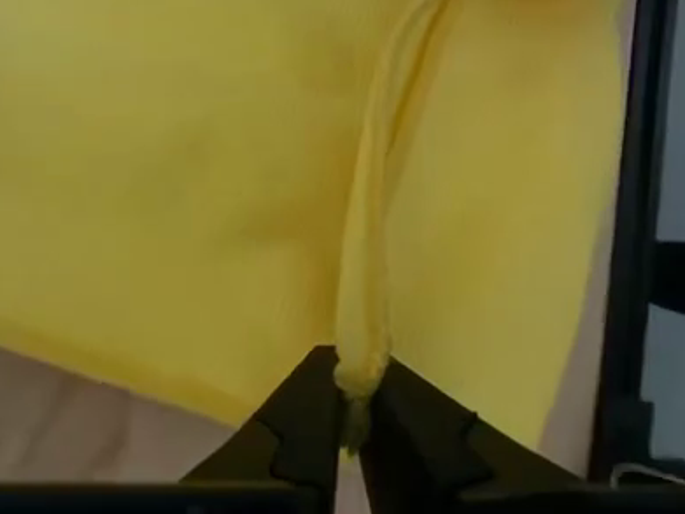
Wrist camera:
Distance of the spot at pixel x=118, y=30 from camera < 6.2 cm?
[A] No
[B] Yes
-> [A]
I want to know how far the spot at pixel x=48, y=353 is from the camera.
[A] 16.9 cm
[B] 11.4 cm
[C] 7.7 cm
[D] 25.0 cm
-> [B]
How far are the spot at pixel x=657, y=121 and the spot at pixel x=118, y=30 from each other?
[A] 8.8 cm
[B] 2.0 cm
[C] 4.2 cm
[D] 18.6 cm
-> [D]
What's the straight distance from the spot at pixel x=225, y=230 over to the spot at pixel x=340, y=20?
[A] 6.6 cm
[B] 27.8 cm
[C] 3.2 cm
[D] 13.5 cm
-> [A]
In this picture, how far from the camera is the spot at pixel x=657, y=121?
[A] 21.4 cm
[B] 14.2 cm
[C] 48.2 cm
[D] 32.1 cm
-> [A]
Along the optical axis, what's the offset from the spot at pixel x=225, y=230 to the spot at pixel x=614, y=385?
[A] 4.3 cm
[B] 2.9 cm
[C] 6.3 cm
-> [C]
Which has the lower depth value, the spot at pixel x=340, y=20 or the spot at pixel x=570, y=444?
[A] the spot at pixel x=340, y=20
[B] the spot at pixel x=570, y=444
-> [A]
